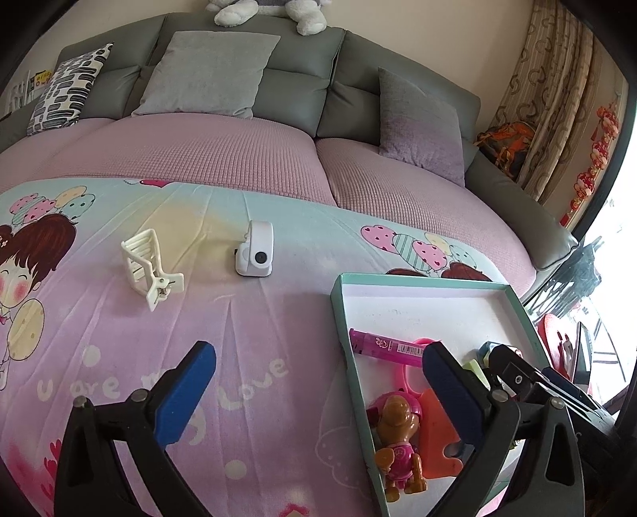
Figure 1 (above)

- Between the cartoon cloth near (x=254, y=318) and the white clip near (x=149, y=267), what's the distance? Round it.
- 9 cm.
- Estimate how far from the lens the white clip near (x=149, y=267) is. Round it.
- 14 cm.
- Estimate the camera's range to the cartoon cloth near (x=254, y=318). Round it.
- 19 cm.
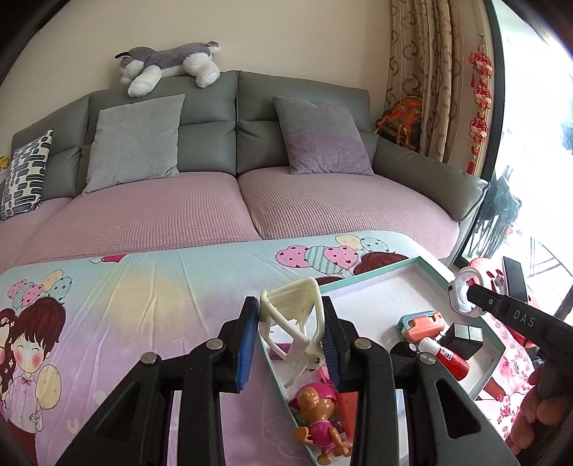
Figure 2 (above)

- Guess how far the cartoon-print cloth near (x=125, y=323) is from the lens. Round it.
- 21 cm.
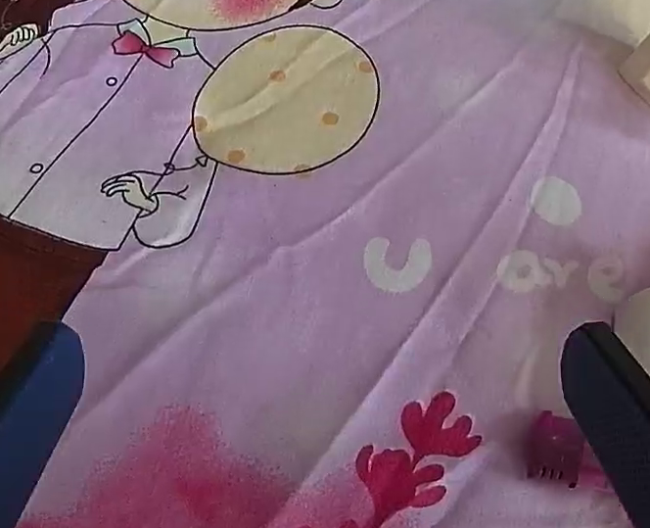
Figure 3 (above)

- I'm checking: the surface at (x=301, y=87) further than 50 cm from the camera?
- No.
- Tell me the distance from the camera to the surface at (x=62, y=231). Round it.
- 17 cm.
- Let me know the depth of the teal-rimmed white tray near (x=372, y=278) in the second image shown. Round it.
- 30 cm.
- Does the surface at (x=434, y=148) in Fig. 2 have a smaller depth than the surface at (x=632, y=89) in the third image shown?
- No.
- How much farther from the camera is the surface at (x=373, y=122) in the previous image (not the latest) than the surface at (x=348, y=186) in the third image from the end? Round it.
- 77 cm.
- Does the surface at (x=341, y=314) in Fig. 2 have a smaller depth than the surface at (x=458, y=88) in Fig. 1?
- Yes.
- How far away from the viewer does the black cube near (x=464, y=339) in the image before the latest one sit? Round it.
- 18 cm.
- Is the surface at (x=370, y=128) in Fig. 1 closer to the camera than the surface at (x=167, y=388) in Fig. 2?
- No.
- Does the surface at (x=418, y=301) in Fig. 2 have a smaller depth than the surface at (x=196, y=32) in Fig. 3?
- No.
